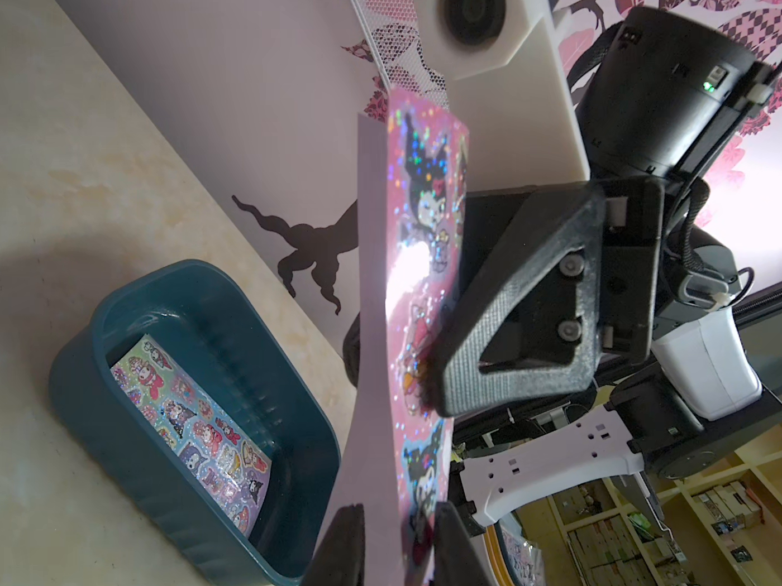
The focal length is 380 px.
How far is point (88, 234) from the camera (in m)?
0.31
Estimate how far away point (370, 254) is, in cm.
7.4
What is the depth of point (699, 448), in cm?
34.7
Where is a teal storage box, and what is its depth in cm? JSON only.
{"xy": [184, 303], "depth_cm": 34.5}
